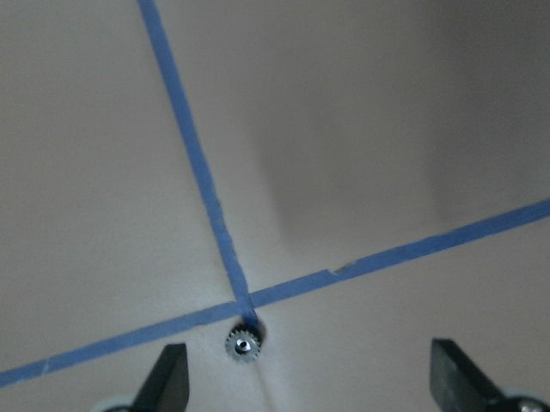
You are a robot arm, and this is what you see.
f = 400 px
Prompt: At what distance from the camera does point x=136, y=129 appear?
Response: 24.1 cm

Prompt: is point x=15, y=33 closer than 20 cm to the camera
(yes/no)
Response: no

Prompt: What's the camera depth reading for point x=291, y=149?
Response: 23.5 cm

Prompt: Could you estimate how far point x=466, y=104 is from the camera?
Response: 22.6 cm

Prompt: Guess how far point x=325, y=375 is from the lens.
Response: 24.9 cm

